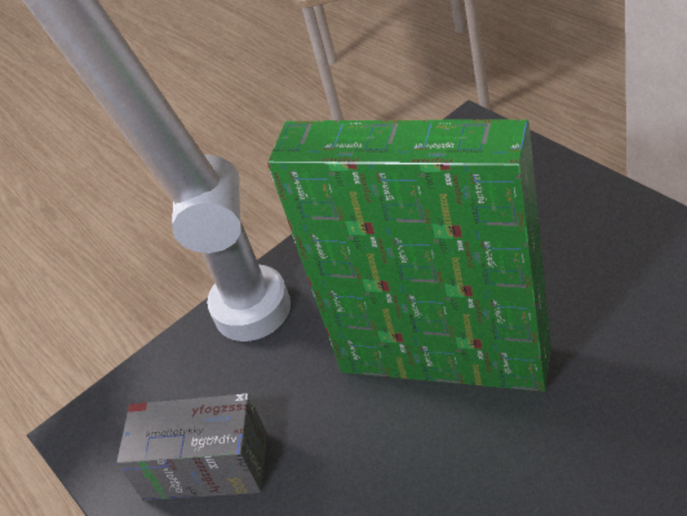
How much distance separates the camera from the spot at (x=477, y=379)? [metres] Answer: 0.955 metres
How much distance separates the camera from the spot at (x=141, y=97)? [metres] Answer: 0.849 metres
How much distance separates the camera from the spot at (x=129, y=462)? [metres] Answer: 0.899 metres
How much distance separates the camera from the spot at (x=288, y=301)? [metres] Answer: 1.073 metres
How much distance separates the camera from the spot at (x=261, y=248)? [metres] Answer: 2.422 metres
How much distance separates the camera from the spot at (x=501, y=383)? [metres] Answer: 0.949 metres
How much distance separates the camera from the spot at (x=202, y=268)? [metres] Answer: 2.420 metres
